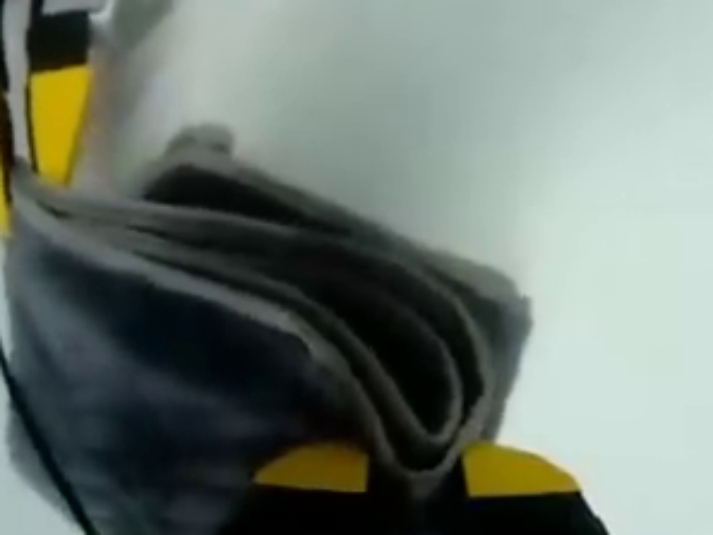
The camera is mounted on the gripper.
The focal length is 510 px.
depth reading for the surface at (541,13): 20.9 centimeters.
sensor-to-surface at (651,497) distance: 19.4 centimeters.
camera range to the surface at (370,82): 21.5 centimeters.
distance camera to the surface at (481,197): 20.9 centimeters.
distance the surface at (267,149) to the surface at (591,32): 16.4 centimeters.
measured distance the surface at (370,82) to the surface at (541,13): 9.1 centimeters.
